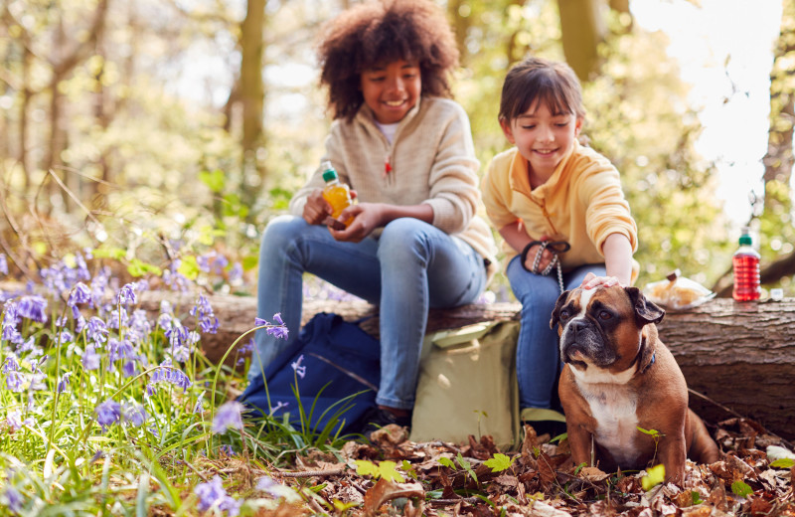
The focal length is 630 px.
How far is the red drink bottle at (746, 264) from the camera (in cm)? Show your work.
Opposite edges: (746, 228), (746, 301)
True size ≈ 36.6 cm
Size in pixels = 301 − 228 = 73 px
Distance = focal length × true size ÷ size in pixels = 630 × 36.6 ÷ 73 = 315.9 cm
